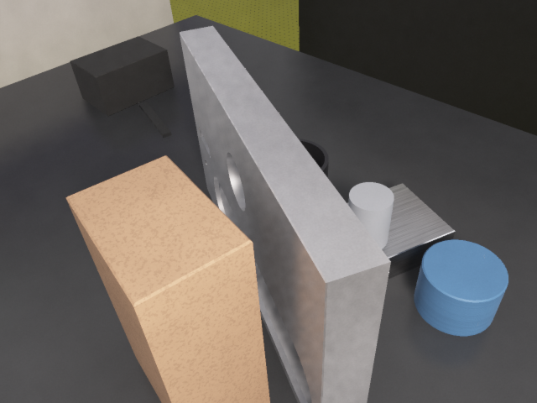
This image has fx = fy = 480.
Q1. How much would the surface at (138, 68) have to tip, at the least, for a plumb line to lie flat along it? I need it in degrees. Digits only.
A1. 0

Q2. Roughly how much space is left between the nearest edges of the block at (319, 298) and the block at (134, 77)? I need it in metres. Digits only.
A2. 0.167

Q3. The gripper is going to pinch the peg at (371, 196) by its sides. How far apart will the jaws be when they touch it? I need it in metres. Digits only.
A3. 0.026

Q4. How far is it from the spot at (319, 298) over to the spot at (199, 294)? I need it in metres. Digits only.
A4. 0.042

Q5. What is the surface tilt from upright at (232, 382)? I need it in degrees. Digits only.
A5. 0

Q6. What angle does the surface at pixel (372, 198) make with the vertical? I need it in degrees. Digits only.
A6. 90

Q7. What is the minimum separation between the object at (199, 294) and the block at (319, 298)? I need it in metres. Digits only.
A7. 0.014

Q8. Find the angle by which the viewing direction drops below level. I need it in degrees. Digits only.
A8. 41

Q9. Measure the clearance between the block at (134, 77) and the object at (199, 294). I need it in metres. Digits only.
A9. 0.277

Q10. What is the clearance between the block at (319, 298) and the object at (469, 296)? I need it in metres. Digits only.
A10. 0.067

